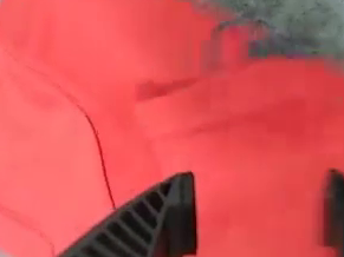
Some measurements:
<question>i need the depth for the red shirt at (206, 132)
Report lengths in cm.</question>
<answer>23.9 cm.</answer>
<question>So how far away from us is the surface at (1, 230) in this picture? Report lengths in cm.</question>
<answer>28.4 cm.</answer>
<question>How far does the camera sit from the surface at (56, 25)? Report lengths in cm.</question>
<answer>27.0 cm.</answer>
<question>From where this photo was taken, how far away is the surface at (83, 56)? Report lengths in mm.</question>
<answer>266 mm.</answer>
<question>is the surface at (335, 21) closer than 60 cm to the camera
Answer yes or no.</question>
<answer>Yes.</answer>
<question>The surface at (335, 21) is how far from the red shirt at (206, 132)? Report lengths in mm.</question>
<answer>82 mm.</answer>
